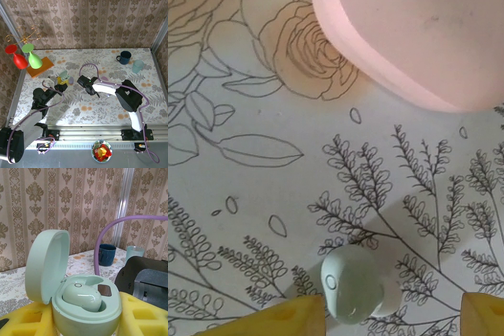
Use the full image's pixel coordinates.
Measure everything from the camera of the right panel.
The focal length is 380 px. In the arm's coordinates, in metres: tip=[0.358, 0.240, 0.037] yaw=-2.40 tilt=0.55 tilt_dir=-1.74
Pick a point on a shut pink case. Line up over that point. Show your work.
Shut pink case: pixel (426, 17)
Spot straight below the gripper: (376, 295)
Error right in the picture ≈ 0.007 m
Error up in the picture ≈ 0.070 m
Picture right, in the arm's axes = (cos(yaw), sin(yaw)) = (cos(-2.40), sin(-2.40)) = (-0.737, -0.675)
Picture up, in the arm's axes = (-sin(yaw), cos(yaw)) = (0.675, -0.737)
Move = error right × picture right + error up × picture up = 0.007 × (-0.737, -0.675) + 0.070 × (0.675, -0.737) = (0.042, -0.056) m
Goal = tip + move = (0.358, 0.240) + (0.042, -0.056) = (0.400, 0.184) m
Distance to move = √(0.042² + (-0.056)²) = 0.070 m
Already lined up (within 0.02 m)? 0.070 ≥ 0.02, so no
